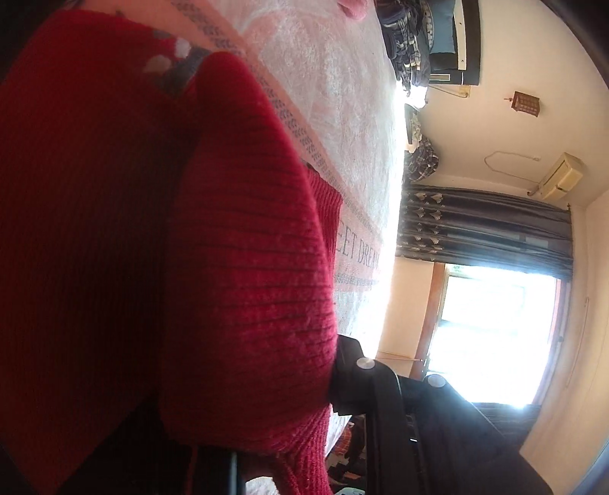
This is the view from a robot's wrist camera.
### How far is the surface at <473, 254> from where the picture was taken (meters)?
2.083 m

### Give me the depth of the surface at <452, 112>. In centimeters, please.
135.1 cm

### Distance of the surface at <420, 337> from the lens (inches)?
90.0 in

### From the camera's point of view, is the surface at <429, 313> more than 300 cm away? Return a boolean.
False

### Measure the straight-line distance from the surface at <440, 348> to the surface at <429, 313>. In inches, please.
19.8 in

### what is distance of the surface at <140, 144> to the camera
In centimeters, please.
6.5 cm

